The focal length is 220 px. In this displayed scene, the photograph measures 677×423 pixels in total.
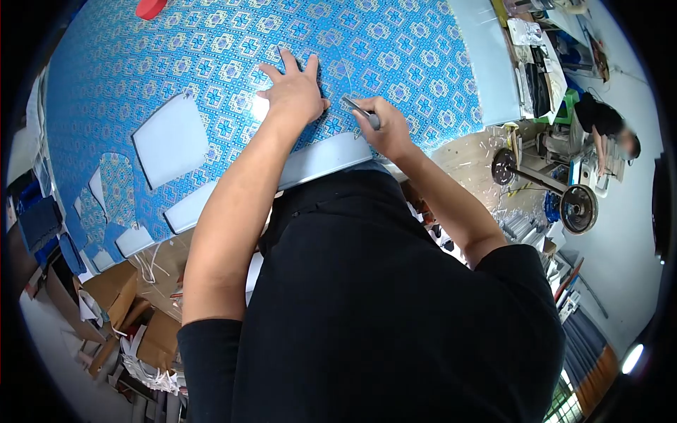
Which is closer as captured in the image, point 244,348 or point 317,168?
point 244,348

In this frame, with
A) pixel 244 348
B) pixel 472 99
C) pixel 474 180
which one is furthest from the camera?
pixel 474 180

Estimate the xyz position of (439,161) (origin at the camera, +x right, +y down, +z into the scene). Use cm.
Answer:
(72.0, -33.3, 140.4)

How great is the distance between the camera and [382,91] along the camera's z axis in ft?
1.277

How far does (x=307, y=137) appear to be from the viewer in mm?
408

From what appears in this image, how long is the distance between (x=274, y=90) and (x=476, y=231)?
417 mm

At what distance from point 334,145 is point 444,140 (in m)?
0.266

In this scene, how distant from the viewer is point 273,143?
0.252 meters

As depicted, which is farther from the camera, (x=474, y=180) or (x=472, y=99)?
(x=474, y=180)

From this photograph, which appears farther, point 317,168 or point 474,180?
point 474,180

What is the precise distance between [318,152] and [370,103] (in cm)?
14.8

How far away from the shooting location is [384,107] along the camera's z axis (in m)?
0.321

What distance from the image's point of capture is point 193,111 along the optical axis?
34.0 centimetres

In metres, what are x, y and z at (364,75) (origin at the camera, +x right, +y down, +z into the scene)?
(0.051, -0.263, 0.369)

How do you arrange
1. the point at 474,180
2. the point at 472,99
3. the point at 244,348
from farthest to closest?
the point at 474,180, the point at 472,99, the point at 244,348

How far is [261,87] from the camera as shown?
0.350m

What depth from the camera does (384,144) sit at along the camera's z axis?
36.7 cm

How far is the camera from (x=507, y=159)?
4.696 ft

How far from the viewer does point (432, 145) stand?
0.462 meters

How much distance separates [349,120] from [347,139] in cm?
3.9

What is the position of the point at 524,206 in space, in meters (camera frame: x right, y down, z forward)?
(2.095, -0.021, 1.768)

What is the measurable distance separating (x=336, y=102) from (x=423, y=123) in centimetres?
19.5

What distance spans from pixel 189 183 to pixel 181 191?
3.3 centimetres
